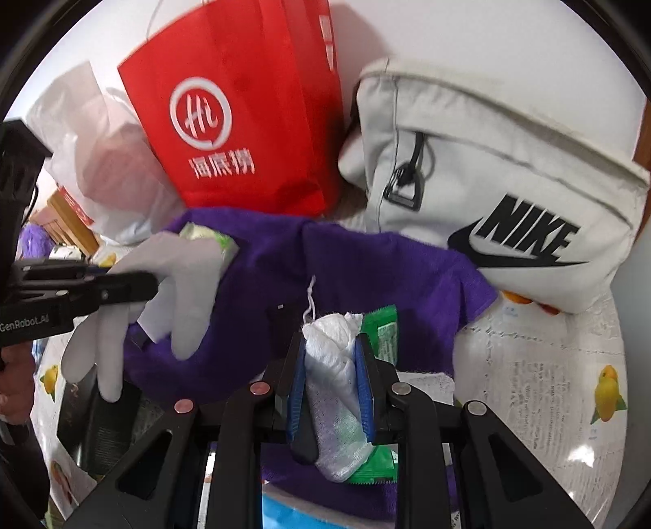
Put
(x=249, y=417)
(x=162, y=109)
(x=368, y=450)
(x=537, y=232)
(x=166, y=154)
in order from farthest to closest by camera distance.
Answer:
(x=166, y=154) > (x=162, y=109) > (x=537, y=232) > (x=368, y=450) > (x=249, y=417)

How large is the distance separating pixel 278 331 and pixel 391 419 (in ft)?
0.50

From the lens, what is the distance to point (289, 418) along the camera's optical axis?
0.07m

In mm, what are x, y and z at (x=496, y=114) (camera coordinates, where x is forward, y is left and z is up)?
(126, -122, 120)

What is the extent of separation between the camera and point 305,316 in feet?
0.66

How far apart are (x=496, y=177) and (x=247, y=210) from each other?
0.25m

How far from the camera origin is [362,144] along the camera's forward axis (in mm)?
216

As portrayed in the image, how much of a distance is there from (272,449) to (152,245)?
160 millimetres

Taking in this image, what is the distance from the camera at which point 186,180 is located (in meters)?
0.27

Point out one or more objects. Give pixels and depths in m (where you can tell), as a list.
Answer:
- green packet (385, 330): 0.174 m
- white mesh pouch (338, 427)
- purple cloth (366, 265): 0.212 m
- beige Nike bag (509, 171): 0.137 m
- white plastic bag (93, 163)
- printed tablecloth (549, 366)

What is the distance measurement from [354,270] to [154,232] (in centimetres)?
31.3

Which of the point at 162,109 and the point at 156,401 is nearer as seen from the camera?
the point at 156,401

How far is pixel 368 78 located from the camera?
0.523 ft

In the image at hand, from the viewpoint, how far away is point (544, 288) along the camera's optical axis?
0.17m

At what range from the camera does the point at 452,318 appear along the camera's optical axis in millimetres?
169

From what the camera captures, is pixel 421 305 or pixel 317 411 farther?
pixel 421 305

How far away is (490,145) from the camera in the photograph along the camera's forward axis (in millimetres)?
137

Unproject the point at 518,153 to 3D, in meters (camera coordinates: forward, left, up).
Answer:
(0.130, -0.139, 0.091)
